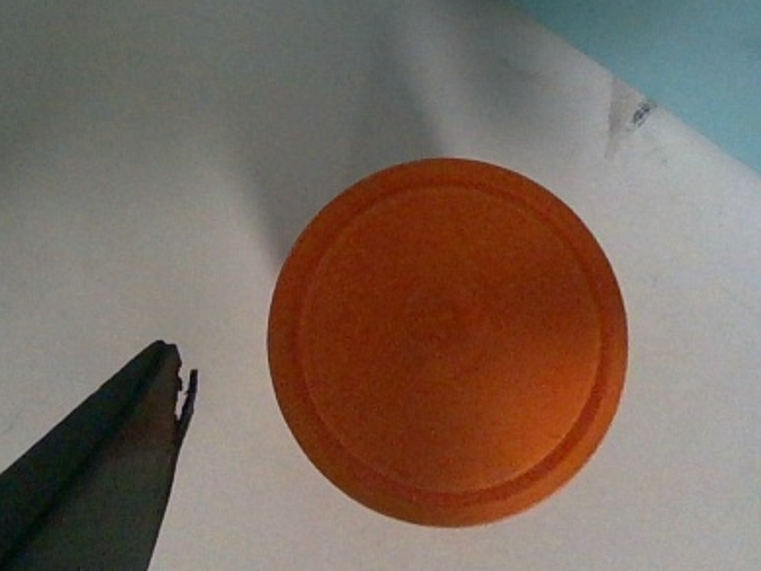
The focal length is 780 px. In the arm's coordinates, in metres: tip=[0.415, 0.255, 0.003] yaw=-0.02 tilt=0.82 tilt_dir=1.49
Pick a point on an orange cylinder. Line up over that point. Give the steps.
Orange cylinder: at (447, 343)
Where the gripper would land: (462, 348)
Error right in the picture ≈ -0.002 m
Error up in the picture ≈ 0.001 m
Picture right, in the arm's axes = (cos(yaw), sin(yaw)) = (cos(-0.02), sin(-0.02)) = (1.000, -0.020)
Picture up, in the arm's axes = (-sin(yaw), cos(yaw)) = (0.020, 1.000)
Move = error right × picture right + error up × picture up = -0.002 × (1.000, -0.020) + 0.001 × (0.020, 1.000) = (-0.002, 0.001) m
Target = tip + move = (0.415, 0.255) + (-0.002, 0.001) = (0.413, 0.256) m
Length of the move = √((-0.002)² + 0.001²) = 0.002 m
Lined up before moving (within 0.02 m)? 0.002 < 0.02, so yes
